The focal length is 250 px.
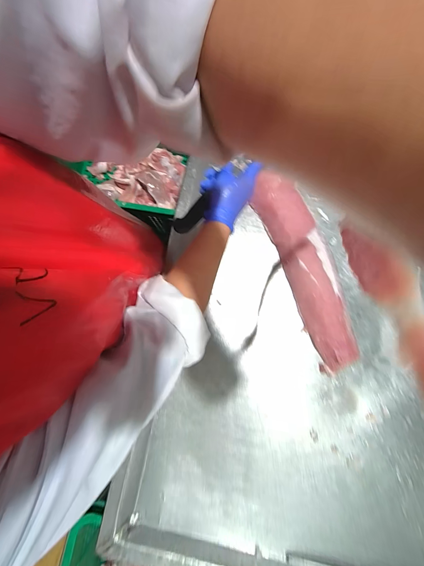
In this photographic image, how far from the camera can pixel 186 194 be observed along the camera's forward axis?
0.591 m

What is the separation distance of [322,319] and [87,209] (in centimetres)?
46.5

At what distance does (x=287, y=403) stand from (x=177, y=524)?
29.1cm

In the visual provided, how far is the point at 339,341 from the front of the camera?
1.721 feet

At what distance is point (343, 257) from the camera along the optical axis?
1.919 feet

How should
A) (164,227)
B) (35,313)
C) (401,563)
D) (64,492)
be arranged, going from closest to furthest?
1. (35,313)
2. (64,492)
3. (401,563)
4. (164,227)

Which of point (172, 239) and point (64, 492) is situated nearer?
point (64, 492)

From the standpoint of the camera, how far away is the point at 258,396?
0.544m

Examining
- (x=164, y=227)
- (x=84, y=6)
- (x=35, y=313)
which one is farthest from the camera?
(x=164, y=227)

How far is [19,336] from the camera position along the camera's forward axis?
0.176 m

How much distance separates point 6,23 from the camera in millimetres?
105

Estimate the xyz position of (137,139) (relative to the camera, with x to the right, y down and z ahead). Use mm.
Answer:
(-54, -106, 175)

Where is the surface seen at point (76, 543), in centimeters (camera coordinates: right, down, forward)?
(-31.0, 58.5, 65.8)

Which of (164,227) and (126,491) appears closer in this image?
(126,491)

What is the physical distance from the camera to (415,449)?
1.733 ft

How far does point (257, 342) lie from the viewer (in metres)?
0.560

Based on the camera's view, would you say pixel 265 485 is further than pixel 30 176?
Yes

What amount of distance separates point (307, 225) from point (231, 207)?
0.795 feet

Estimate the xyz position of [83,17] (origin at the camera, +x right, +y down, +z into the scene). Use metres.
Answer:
(-0.061, -0.127, 0.107)

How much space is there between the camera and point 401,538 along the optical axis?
50.7 centimetres

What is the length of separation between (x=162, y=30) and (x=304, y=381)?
0.589 m

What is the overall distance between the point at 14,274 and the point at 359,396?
24.32 inches
